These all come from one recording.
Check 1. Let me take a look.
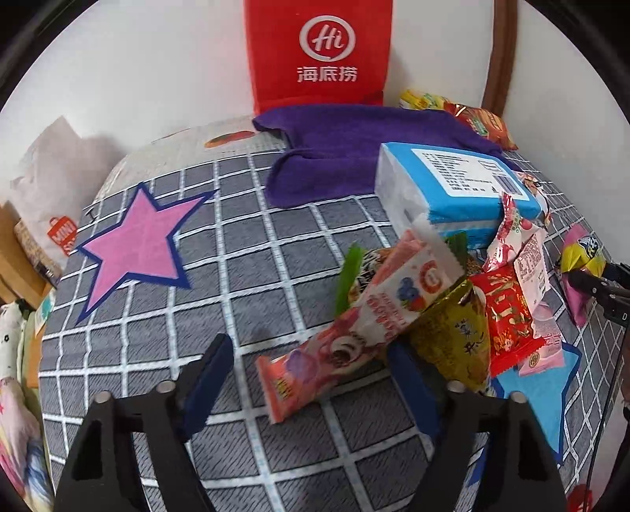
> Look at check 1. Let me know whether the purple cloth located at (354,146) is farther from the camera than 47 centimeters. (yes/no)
No
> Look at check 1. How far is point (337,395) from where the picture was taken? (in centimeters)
11.9 centimeters
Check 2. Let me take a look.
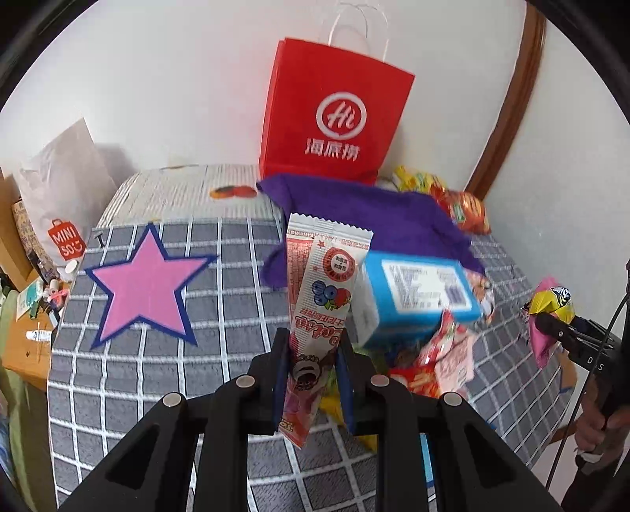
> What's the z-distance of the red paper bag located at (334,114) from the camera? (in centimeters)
32.4 centimeters
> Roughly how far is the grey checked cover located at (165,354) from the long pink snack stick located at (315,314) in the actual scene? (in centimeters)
17.9 centimeters
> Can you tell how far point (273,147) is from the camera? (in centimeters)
35.7 centimeters
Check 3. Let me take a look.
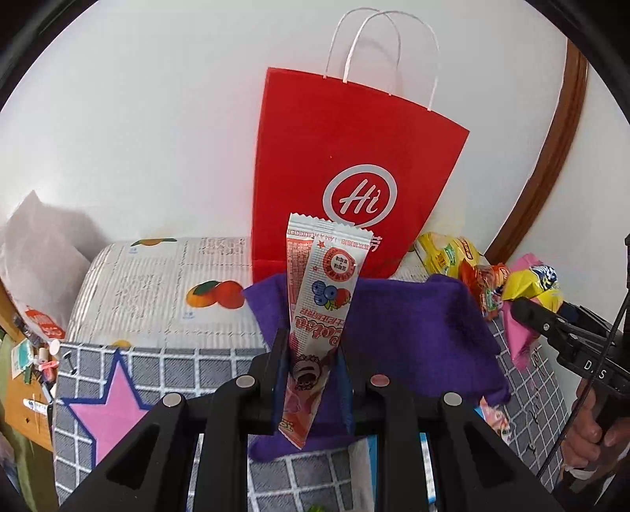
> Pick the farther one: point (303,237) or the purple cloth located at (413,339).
The purple cloth located at (413,339)
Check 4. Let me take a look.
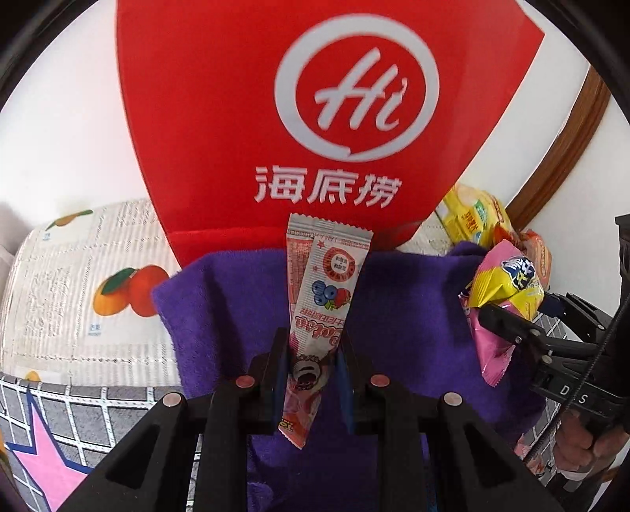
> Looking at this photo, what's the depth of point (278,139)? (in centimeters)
10.6 centimeters
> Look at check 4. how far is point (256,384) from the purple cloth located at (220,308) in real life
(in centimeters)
9.5 centimeters
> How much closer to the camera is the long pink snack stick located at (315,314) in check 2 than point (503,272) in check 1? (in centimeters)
3.5 centimeters
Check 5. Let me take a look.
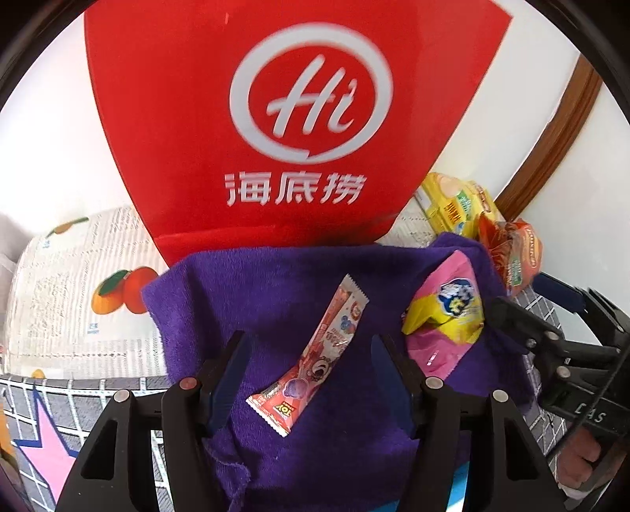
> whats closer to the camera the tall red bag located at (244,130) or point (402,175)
The tall red bag located at (244,130)
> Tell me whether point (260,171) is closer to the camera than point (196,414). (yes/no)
No
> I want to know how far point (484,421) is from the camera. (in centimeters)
5.5 centimeters
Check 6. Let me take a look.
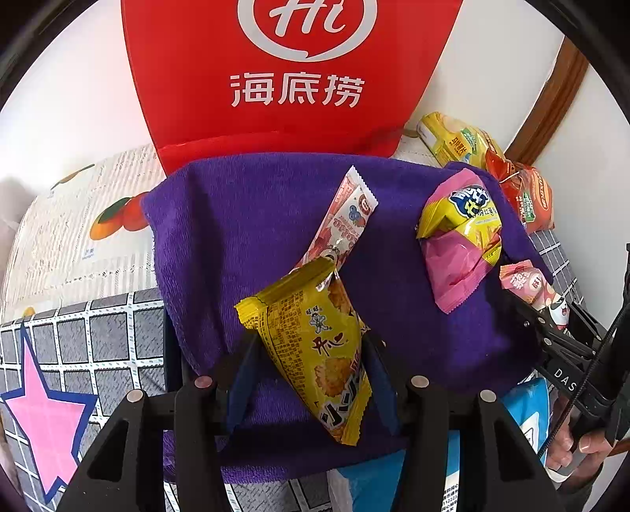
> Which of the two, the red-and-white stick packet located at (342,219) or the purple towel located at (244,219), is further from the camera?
The purple towel
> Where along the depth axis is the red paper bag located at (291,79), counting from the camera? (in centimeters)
12.5 centimeters
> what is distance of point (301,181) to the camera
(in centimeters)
17.9 centimeters
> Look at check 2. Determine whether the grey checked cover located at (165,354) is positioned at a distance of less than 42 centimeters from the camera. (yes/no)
Yes
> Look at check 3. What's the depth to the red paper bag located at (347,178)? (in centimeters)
22.6 centimeters
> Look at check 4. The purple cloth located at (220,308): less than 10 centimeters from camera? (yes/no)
No
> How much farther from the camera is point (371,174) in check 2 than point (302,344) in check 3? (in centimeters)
33.5 centimeters
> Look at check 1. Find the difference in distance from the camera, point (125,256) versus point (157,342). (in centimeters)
4.8 centimeters
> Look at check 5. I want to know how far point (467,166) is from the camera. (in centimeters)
34.7 centimeters
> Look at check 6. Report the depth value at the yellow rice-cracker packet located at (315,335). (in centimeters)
10.3 centimeters
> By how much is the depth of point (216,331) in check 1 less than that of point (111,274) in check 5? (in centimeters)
4.3 centimeters
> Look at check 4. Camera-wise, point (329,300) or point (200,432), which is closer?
Point (200,432)
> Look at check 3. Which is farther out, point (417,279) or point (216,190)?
Point (417,279)
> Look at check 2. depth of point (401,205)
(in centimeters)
44.8 centimeters
